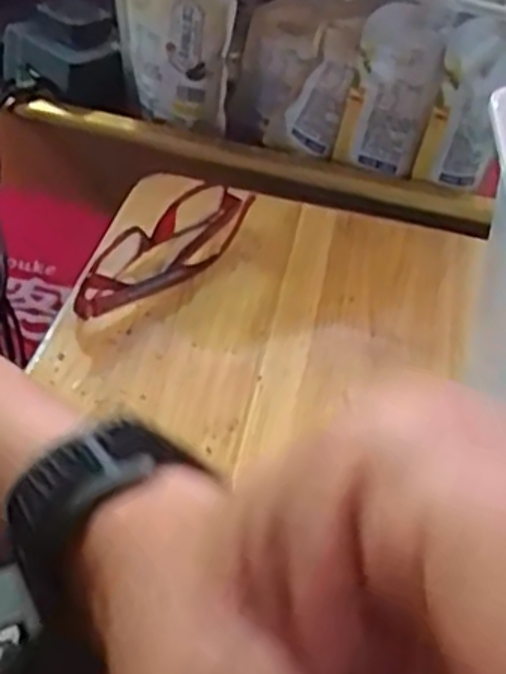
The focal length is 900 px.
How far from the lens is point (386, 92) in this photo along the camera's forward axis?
0.535m

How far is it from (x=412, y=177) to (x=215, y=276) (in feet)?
0.575

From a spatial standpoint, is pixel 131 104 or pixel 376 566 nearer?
pixel 376 566

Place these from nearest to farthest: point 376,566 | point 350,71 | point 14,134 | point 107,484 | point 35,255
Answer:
point 376,566 < point 107,484 < point 350,71 < point 14,134 < point 35,255

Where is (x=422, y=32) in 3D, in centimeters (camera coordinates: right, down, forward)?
(10.1, -18.2, 52.6)

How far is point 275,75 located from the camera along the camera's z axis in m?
0.582

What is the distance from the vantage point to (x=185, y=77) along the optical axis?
1.880 feet

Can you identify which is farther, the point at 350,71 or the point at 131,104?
the point at 131,104

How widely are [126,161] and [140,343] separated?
0.650 ft

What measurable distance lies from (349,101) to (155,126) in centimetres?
13.1

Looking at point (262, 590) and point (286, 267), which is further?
point (286, 267)

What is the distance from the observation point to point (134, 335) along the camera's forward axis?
0.434 m

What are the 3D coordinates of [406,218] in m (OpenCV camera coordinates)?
(0.092, -0.071, 0.536)

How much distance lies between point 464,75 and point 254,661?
46.6 cm

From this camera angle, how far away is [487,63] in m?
0.523

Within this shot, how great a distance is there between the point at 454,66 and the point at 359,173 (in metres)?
0.091

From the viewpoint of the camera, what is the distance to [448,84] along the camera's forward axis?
1.729ft

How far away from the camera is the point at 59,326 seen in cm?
42.4

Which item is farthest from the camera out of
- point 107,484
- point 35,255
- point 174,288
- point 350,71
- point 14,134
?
point 35,255

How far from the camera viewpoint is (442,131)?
0.550m

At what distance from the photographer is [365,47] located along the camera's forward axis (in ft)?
1.717

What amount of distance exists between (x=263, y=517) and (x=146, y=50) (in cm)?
50.2

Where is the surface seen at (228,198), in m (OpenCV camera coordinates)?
(-0.014, -0.078, 0.504)
